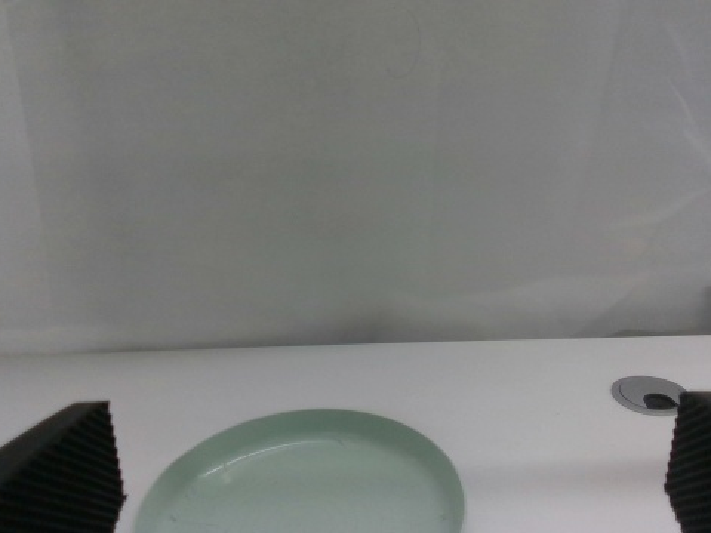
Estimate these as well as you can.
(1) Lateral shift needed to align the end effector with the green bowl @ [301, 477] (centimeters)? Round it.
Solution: 5 to the left
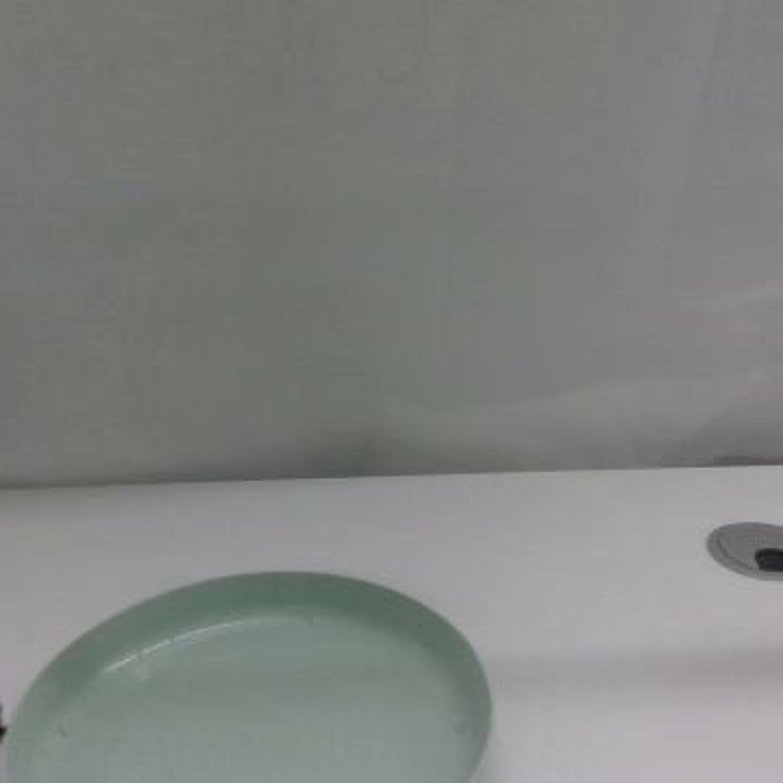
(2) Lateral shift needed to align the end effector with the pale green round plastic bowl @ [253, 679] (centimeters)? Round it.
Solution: 6 to the left
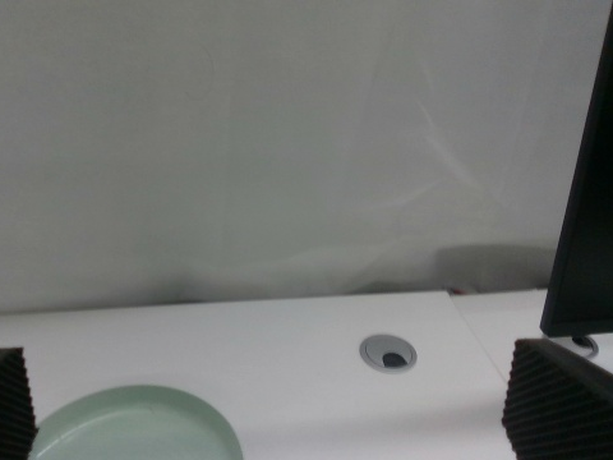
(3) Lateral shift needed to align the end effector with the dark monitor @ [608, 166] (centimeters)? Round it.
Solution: 25 to the right
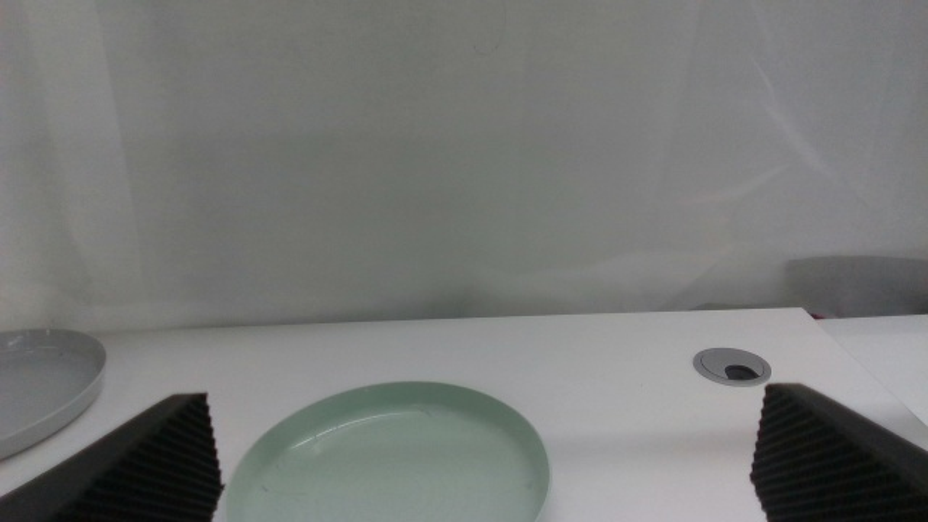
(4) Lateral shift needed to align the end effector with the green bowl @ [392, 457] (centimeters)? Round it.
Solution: 5 to the left
